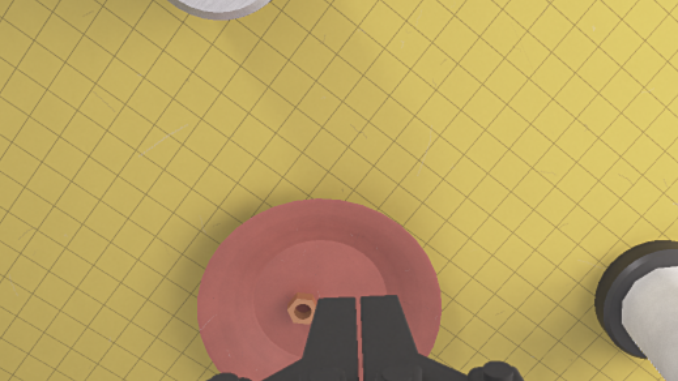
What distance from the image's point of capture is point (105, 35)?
43.7cm

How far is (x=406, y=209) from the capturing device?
47.9 cm

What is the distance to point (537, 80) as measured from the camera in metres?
0.45

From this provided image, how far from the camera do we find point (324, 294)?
49.3 centimetres

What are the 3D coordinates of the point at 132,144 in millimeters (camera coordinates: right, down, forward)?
(-137, -31, 460)

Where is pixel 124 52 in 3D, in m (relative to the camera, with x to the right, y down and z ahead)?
(-0.136, -0.088, 0.441)

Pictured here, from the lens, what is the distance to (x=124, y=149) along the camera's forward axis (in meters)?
0.46

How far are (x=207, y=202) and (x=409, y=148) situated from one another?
0.14 m

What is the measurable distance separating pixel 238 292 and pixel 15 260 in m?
0.16

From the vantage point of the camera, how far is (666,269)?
1.551 feet

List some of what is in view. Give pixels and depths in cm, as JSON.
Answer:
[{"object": "plate", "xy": [312, 265], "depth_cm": 48.6}, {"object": "nut", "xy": [302, 316], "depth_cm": 49.2}]

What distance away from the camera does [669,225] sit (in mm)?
487

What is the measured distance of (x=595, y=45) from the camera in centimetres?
44.5

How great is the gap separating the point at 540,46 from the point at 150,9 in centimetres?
25.0

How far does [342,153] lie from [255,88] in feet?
0.24
